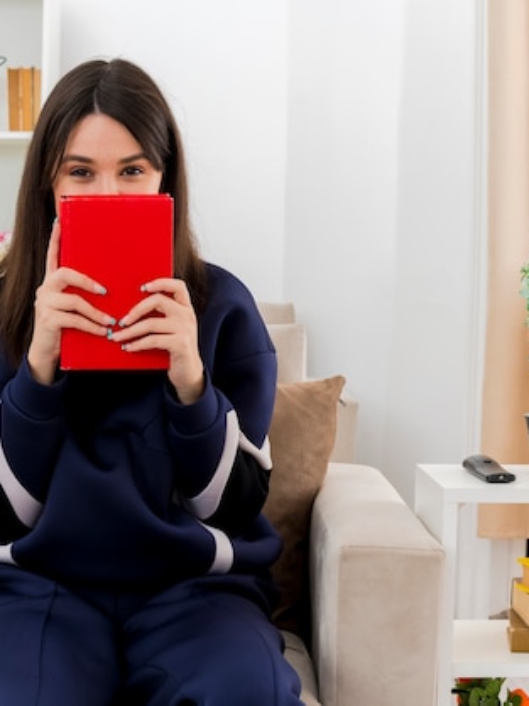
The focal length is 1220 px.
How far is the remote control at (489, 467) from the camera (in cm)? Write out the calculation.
Opposite edges: (467, 456), (508, 483)
Actual size across the view ≈ 6.8 cm
Size in pixels = √((508 - 467)² + (483 - 456)²) = 49 px
Distance = focal length · actual size / size in pixels = 1220 · 6.8 / 49 = 169.3 cm
